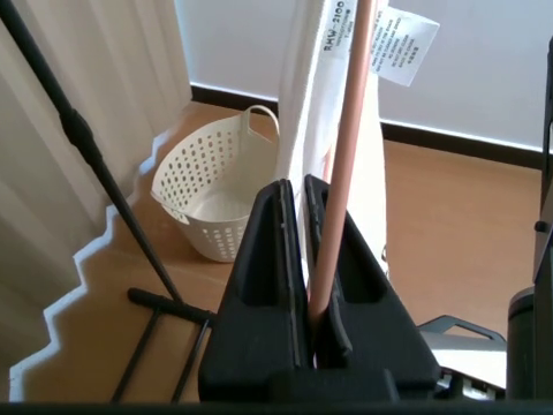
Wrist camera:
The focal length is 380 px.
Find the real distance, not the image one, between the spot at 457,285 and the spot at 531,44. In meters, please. 0.752
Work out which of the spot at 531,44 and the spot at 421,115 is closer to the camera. spot at 531,44
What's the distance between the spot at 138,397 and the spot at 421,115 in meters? 1.328
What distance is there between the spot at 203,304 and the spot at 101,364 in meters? 0.335
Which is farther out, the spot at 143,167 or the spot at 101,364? spot at 143,167
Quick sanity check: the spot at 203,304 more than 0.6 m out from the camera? yes
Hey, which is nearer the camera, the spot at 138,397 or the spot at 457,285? spot at 138,397
